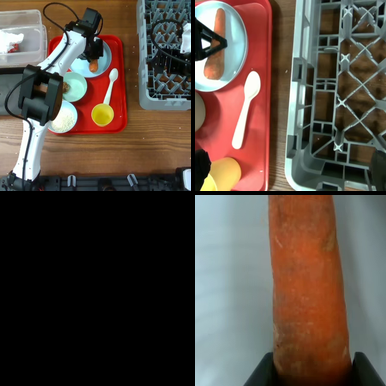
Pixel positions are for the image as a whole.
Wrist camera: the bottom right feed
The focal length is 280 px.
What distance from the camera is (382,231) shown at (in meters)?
0.094

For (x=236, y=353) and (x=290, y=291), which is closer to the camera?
(x=290, y=291)

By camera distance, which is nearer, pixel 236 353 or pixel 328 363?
pixel 328 363

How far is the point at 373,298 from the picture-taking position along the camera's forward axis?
102mm

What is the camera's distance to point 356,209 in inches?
3.61

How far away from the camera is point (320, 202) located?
7.8 cm

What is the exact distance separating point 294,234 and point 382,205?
35mm

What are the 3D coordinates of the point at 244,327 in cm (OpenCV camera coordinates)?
(-1.5, 1.3, 9.9)

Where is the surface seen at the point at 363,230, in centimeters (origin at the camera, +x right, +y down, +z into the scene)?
(2.6, -2.1, 9.4)

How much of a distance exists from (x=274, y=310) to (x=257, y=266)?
1.8 cm

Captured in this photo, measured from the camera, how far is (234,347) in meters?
0.101

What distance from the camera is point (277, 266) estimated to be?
0.081 meters

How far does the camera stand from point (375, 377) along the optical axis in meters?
0.074

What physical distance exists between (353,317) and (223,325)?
4.6cm

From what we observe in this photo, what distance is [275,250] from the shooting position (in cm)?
8.1

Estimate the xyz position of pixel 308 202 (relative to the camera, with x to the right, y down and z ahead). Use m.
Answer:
(0.005, -0.025, 0.077)

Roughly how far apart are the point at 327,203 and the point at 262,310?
0.043m

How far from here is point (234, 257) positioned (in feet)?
0.300

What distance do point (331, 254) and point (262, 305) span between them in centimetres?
3.2

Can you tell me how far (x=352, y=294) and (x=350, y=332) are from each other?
0.015 metres
